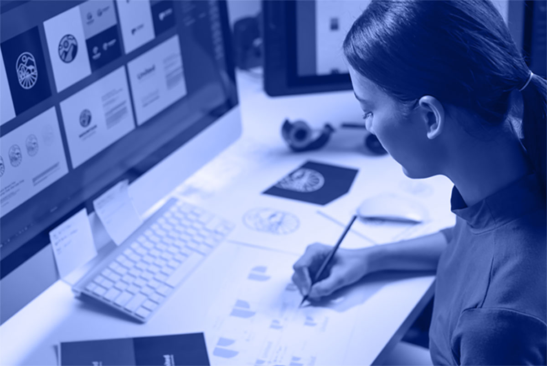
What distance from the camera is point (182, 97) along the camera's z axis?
1.25 metres

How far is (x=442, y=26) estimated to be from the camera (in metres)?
0.80

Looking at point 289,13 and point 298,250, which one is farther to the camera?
point 289,13

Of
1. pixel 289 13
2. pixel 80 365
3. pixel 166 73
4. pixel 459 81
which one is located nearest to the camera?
pixel 459 81

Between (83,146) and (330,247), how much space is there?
42 centimetres

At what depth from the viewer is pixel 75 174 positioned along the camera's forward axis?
1.05 m

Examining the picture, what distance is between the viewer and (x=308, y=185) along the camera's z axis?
54.9 inches

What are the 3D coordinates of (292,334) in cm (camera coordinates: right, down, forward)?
(3, 22, 100)

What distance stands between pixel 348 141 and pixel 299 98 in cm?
24

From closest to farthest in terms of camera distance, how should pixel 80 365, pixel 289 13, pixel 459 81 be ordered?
pixel 459 81
pixel 80 365
pixel 289 13

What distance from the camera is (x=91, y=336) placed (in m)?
1.03

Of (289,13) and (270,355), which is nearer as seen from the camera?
(270,355)

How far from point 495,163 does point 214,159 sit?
2.51 ft

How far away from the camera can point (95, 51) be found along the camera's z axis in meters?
1.04

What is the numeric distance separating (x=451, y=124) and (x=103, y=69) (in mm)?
528

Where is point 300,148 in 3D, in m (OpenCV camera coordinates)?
(0.06, -0.07, 1.52)

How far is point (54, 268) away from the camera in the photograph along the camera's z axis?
1029 mm

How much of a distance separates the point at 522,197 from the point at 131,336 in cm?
57

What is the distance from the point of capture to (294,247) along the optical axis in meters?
1.21

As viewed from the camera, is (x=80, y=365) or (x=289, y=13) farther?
(x=289, y=13)

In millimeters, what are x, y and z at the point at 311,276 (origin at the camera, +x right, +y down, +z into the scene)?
(60, 146, 1101)

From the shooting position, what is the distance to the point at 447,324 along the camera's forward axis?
948 millimetres

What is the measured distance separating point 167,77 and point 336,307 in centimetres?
48
